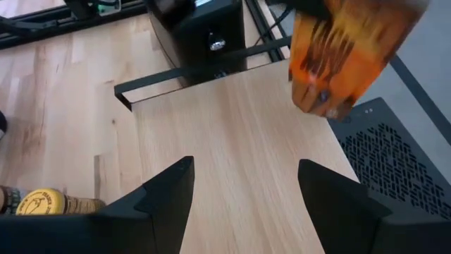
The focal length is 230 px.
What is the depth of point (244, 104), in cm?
25.0
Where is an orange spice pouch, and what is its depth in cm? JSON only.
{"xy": [345, 46], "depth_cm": 14.7}
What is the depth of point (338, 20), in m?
0.141
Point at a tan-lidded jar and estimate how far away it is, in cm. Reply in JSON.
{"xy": [46, 202], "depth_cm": 26.1}
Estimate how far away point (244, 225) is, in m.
0.200
